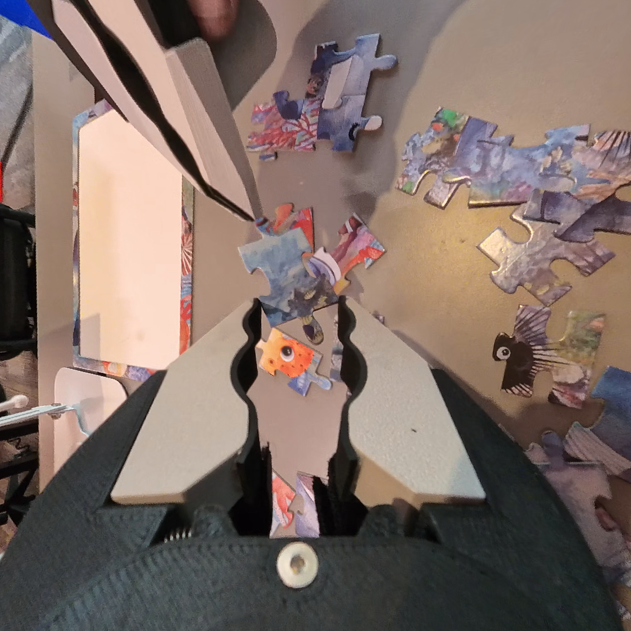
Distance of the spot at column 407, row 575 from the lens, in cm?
4.6 centimetres

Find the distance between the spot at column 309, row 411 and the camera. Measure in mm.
234 millimetres

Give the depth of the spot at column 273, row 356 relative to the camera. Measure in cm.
25.0 centimetres

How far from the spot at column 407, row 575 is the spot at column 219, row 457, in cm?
4.0 centimetres

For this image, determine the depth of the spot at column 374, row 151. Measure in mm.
218 millimetres

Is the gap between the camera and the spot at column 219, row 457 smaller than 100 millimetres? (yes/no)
yes

